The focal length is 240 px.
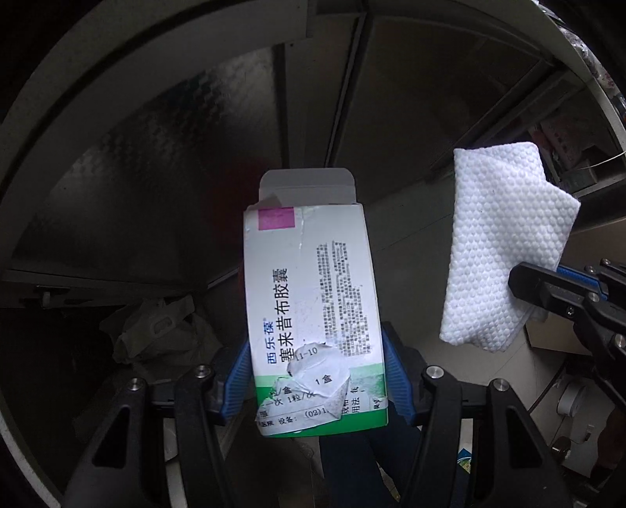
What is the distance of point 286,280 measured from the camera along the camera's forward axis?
0.093 m

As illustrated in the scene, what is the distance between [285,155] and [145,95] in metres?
0.166

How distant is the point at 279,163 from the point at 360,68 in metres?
0.136

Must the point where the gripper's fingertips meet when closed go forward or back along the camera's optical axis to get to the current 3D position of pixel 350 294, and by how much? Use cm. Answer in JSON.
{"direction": "back", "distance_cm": 3.4}

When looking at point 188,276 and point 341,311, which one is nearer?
point 341,311

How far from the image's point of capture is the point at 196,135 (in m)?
0.140

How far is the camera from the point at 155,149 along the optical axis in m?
0.126

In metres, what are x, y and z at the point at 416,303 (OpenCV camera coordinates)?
(0.318, 0.135, 0.707)

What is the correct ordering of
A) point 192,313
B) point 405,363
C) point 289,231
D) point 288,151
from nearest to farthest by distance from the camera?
point 405,363
point 289,231
point 288,151
point 192,313

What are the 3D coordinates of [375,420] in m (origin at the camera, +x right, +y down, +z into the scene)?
(0.026, 0.069, 0.084)

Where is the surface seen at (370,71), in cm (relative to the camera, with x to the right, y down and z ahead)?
(4.4, -15.3, 14.4)

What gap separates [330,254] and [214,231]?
27.9 cm

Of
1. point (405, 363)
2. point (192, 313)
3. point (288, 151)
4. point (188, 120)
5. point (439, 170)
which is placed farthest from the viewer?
point (439, 170)

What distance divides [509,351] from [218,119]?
3.858ft

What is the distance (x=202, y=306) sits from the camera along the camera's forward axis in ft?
2.009

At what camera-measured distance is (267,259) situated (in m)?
0.095

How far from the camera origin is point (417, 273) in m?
0.721

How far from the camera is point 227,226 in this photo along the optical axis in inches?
13.29

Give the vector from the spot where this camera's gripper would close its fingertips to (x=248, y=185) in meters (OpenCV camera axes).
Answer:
(-0.077, -0.121, 0.124)

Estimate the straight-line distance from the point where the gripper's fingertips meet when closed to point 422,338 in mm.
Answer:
697

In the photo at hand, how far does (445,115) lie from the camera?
0.278 metres

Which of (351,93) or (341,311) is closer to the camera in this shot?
(341,311)

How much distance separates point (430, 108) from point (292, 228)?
0.935 ft

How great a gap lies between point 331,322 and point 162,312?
0.500 metres

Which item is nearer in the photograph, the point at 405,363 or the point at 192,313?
the point at 405,363

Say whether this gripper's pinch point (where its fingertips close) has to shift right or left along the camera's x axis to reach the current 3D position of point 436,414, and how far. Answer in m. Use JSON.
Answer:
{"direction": "right", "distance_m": 0.033}

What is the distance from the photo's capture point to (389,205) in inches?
29.21
